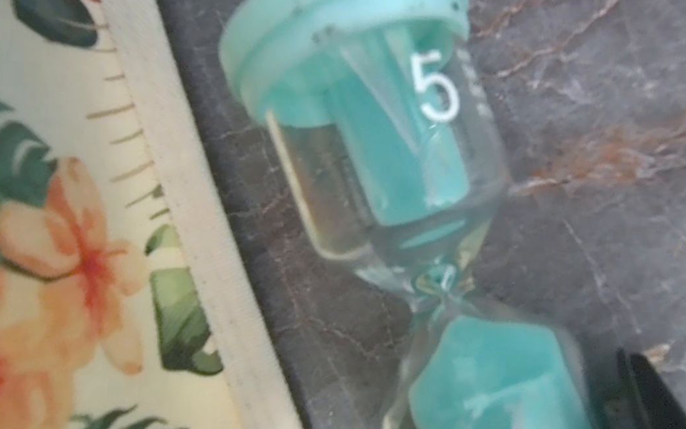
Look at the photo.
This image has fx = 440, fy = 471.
Give me the depth of the point at 592,167. Tell me briefly.
Answer: 8 cm.
Determine whether the point at 221,250 is located at a distance greater than 5 cm from the camera.
Answer: yes
Along the viewing direction, how far away is the point at 555,188? Tell me briefly.
Answer: I'd estimate 9 cm.
Please report the distance between the lens and the point at 270,351. Tell me briefly.
Answer: The point at 270,351 sits about 10 cm away.
I want to know how far the point at 310,347 is from the camera. Tell me briefly.
Answer: Roughly 10 cm.
Using depth, how far is the point at 257,152 from the point at 310,347? Tell me briefly.
Answer: About 4 cm apart.
Can you tell how far the point at 664,302 is from the camera? Tell me briefly.
Answer: Estimated at 8 cm.
